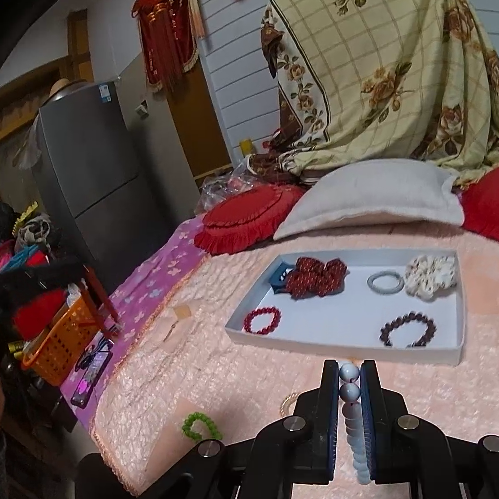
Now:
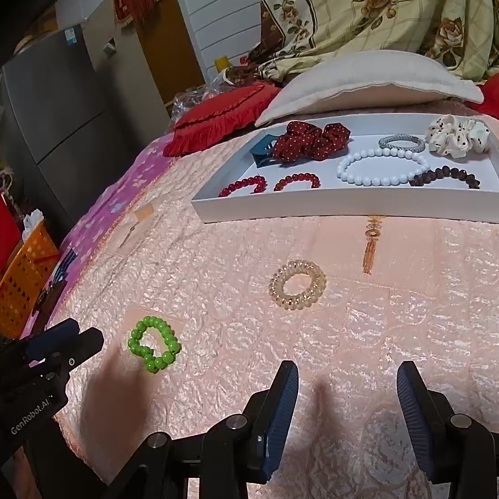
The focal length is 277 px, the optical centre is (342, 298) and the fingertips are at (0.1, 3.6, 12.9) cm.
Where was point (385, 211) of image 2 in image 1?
[360, 357]
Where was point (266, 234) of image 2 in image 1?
[279, 365]
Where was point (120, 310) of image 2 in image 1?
[172, 400]
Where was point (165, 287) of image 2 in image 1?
[207, 391]
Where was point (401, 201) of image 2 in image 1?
[369, 353]
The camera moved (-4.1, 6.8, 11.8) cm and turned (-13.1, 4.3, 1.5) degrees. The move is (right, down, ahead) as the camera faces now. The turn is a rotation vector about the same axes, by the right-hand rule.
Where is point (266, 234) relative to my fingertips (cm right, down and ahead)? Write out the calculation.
Same point in image 1: (279, 365)
Lens distortion: too large to triangulate
Depth by eye: about 24.3 cm
Right of the camera: about -7.0 cm
Down from the camera: about -5.9 cm
From the fingertips = (right, down, depth) - fingertips = (-7.0, -5.9, 24.3) - (0.1, 3.6, 12.9) = (-7.1, -9.5, 11.4) cm
Between the fingers? no
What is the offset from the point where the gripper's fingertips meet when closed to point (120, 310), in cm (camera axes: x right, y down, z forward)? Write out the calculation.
Same point in image 1: (172, 400)
Lens distortion: too large to triangulate
Depth by eye: about 22.4 cm
Right of the camera: about -23.6 cm
Down from the camera: about 1.3 cm
From the fingertips = (right, down, depth) - fingertips = (-23.6, 1.3, 22.4) - (0.1, 3.6, 12.9) = (-23.7, -2.3, 9.5) cm
Between the fingers? no
